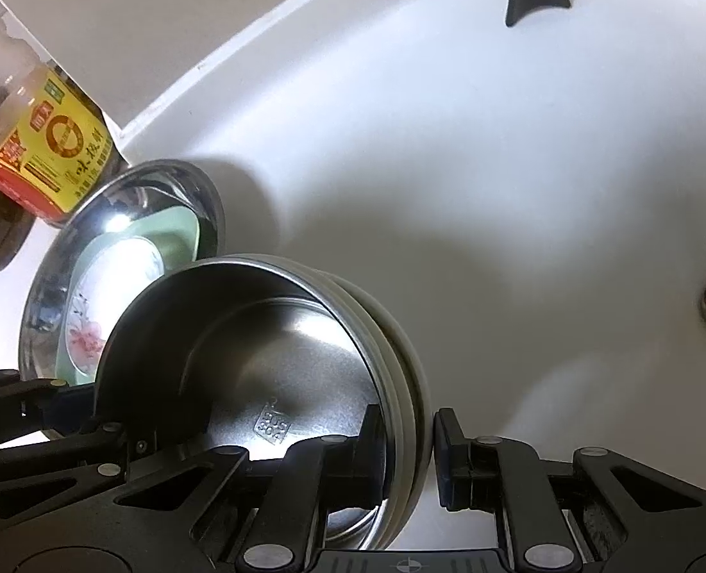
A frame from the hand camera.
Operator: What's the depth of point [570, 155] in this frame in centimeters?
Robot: Roughly 26.4 centimetres
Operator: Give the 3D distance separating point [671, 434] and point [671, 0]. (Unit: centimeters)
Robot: Roughly 35.6 centimetres
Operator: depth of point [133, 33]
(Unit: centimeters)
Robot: Roughly 28.6 centimetres
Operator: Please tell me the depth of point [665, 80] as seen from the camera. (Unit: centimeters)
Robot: Roughly 26.3 centimetres
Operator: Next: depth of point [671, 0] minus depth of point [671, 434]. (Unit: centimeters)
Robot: Roughly 10.5 centimetres
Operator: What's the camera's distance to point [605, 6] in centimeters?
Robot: Roughly 30.8 centimetres
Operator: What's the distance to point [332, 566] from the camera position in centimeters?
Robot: Roughly 5.5 centimetres
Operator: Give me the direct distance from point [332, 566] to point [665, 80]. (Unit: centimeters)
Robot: Roughly 35.2 centimetres
